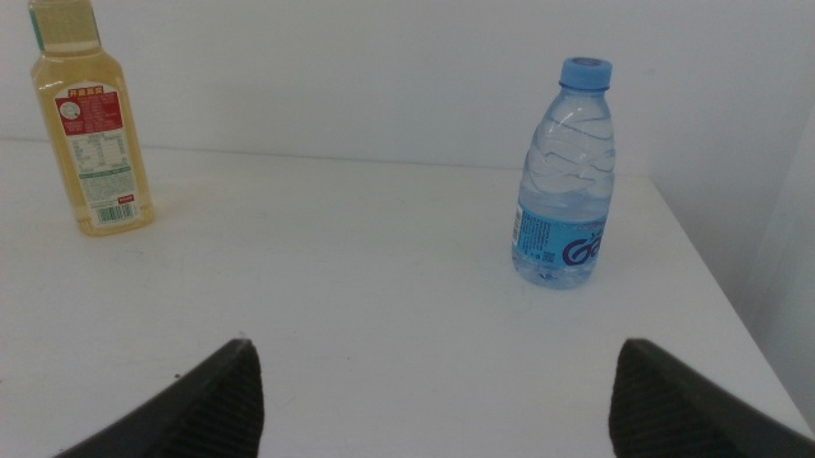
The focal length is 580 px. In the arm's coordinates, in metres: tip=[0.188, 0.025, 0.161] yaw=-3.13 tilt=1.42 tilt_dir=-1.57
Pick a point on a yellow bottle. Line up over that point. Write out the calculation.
Yellow bottle: at (93, 127)
Spot straight below the gripper: below the picture
Error right in the picture ≈ -0.239 m
Error up in the picture ≈ 0.328 m
Picture right, in the arm's axes = (cos(yaw), sin(yaw)) = (cos(-3.13), sin(-3.13)) = (-1.000, -0.012)
Picture up, in the arm's axes = (-sin(yaw), cos(yaw)) = (0.012, -1.000)
Move = error right · picture right + error up · picture up = -0.239 · (-1.000, -0.012) + 0.328 · (0.012, -1.000) = (0.243, -0.325) m
Target = tip + move = (0.188, 0.025) + (0.243, -0.325) = (0.431, -0.300) m
Length of the move = √(0.243² + (-0.325)²) = 0.406 m
Already lined up (within 0.02 m)? 0.406 ≥ 0.02, so no
